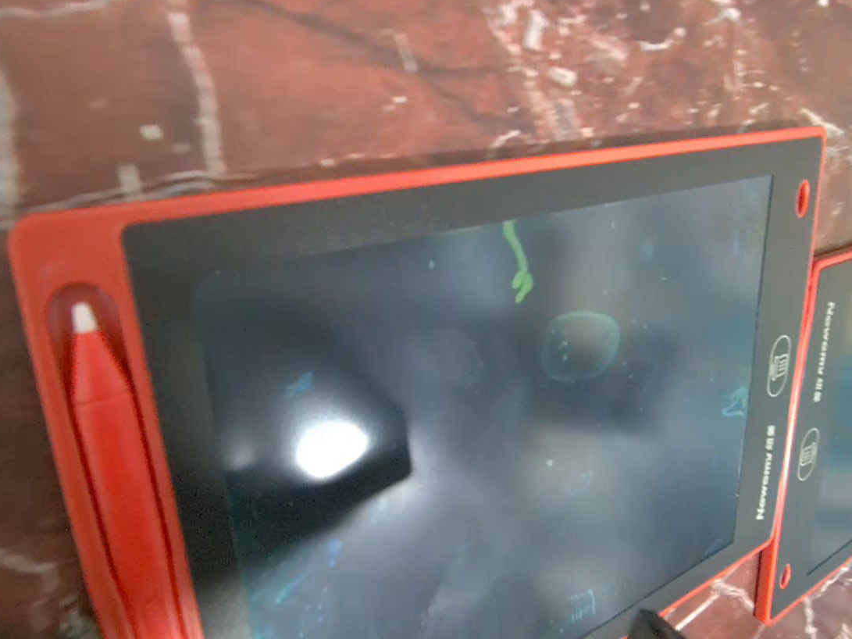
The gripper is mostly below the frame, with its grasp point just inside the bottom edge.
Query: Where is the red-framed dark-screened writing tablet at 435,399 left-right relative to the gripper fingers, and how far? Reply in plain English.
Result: Roughly 16 mm to the right.
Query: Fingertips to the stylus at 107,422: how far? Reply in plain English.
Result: My estimate: 57 mm.
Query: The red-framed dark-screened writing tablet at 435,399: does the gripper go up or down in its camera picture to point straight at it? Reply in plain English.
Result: Direction: up.
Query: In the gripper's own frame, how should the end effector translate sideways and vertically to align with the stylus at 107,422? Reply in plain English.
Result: It's 41 mm to the left and 38 mm up in the gripper's frame.
